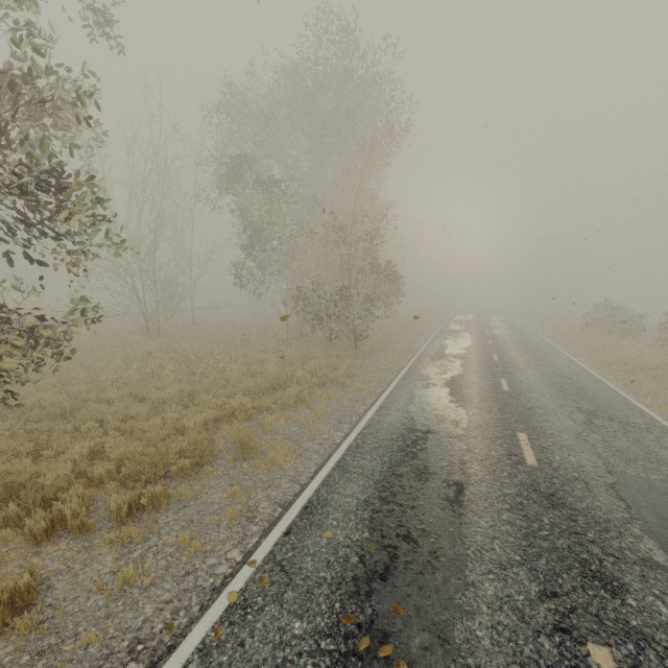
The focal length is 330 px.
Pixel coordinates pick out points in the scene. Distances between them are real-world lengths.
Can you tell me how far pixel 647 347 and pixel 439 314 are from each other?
23.7 meters

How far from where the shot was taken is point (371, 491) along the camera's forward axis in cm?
559

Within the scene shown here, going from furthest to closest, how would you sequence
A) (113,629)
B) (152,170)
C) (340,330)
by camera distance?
(152,170) > (340,330) > (113,629)

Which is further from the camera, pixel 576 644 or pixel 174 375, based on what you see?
pixel 174 375

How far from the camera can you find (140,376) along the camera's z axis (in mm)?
12633

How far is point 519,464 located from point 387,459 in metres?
2.46

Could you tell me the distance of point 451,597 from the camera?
11.9ft

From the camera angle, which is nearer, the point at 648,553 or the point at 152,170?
the point at 648,553

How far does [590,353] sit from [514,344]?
3.93 metres

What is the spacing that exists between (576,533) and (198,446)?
640cm

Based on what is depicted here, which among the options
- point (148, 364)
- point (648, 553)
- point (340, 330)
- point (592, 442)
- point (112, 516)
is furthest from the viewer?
point (340, 330)

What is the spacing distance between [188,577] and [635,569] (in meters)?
5.43

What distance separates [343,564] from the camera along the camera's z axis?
162 inches

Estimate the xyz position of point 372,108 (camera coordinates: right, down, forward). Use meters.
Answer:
(1.71, -10.16, 15.02)

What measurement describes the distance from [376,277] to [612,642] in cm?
1660

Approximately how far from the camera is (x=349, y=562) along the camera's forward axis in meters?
4.14

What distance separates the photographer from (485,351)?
57.7ft

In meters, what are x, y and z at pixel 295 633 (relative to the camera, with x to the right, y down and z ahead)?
(-0.38, 2.95, 3.29)

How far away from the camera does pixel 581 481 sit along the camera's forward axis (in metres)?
5.81

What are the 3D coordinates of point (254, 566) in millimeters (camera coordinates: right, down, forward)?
(-985, 2865, 4121)

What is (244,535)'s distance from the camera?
483cm

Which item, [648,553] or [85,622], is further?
[648,553]
